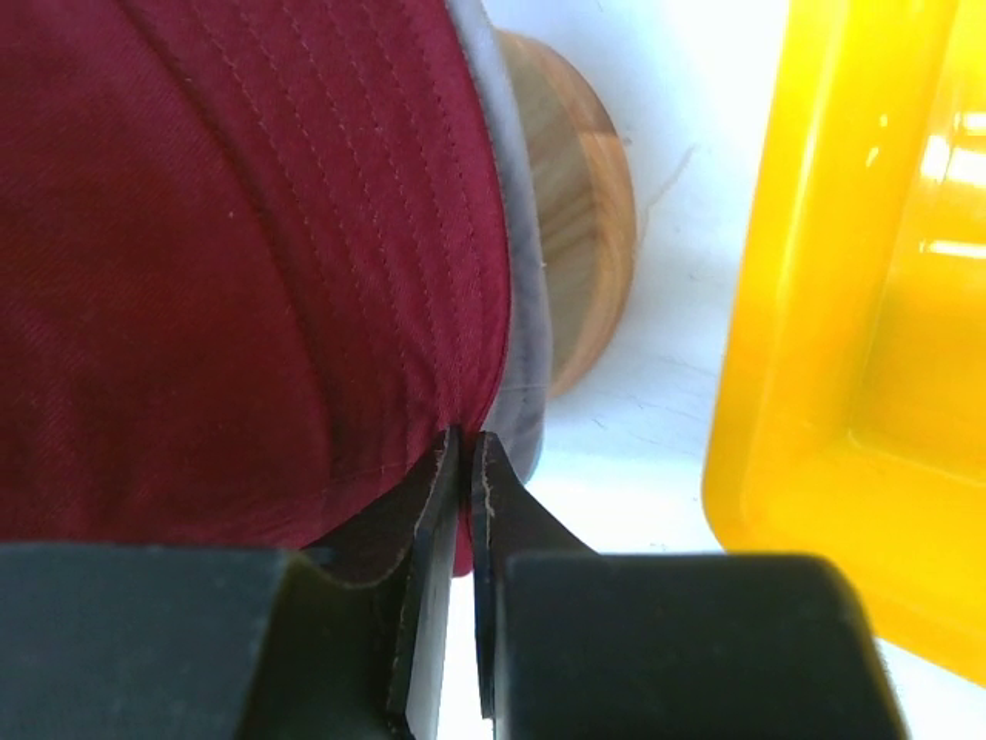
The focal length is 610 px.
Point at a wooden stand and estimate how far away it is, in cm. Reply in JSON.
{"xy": [587, 216], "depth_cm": 19.8}
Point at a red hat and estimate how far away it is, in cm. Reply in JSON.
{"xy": [265, 230], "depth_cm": 15.7}
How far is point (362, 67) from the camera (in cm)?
14.0
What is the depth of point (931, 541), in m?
0.135
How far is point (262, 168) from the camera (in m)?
0.154
